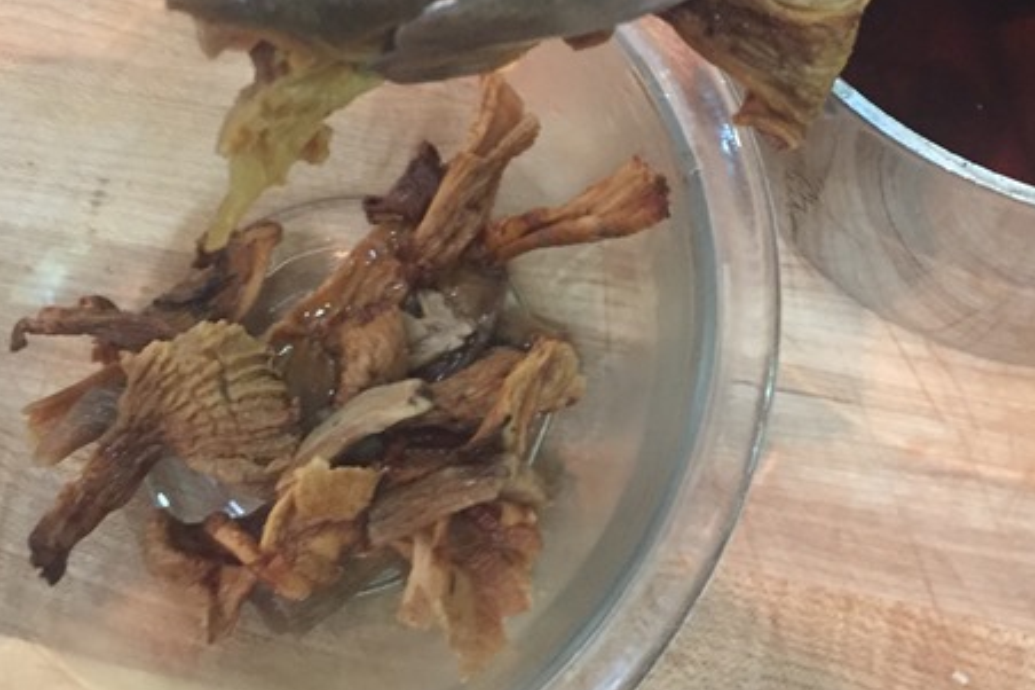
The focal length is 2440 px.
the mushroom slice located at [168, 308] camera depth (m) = 0.356
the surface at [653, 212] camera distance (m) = 0.335
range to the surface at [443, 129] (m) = 0.375
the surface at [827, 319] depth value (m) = 0.372
